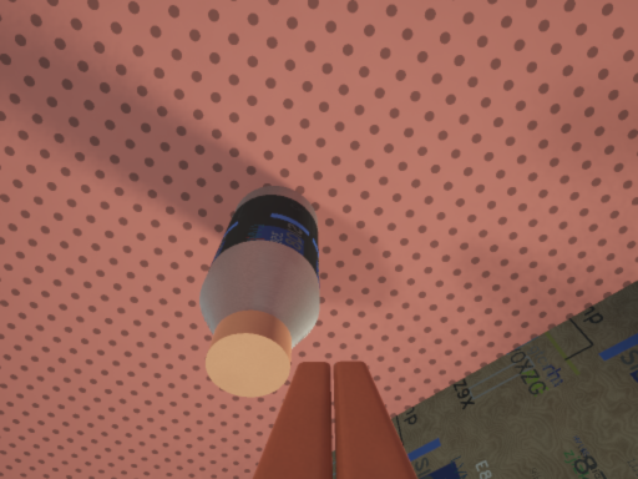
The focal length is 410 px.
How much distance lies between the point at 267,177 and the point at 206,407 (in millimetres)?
195

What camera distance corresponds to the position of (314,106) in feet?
0.728

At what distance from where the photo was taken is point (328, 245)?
0.260 meters

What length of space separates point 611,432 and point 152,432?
53.5cm

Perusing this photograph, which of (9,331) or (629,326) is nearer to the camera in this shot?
(9,331)

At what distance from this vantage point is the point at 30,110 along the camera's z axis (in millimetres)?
221

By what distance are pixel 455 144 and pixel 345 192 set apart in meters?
0.067

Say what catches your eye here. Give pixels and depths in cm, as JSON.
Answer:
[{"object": "bottle", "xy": [262, 291], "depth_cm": 15.8}]

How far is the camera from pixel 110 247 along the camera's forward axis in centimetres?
25.9

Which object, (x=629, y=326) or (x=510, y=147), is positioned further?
(x=629, y=326)

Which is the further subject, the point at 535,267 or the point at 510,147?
the point at 535,267

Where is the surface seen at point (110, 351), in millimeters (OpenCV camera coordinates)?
(-149, 80, 296)

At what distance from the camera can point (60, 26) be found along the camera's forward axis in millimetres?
204

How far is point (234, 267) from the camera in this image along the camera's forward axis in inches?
6.51

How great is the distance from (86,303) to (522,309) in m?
0.296

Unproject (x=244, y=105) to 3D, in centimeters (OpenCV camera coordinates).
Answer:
(-4.0, -7.2, 22.1)

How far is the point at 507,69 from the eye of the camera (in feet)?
0.704

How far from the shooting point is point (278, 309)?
6.19 inches
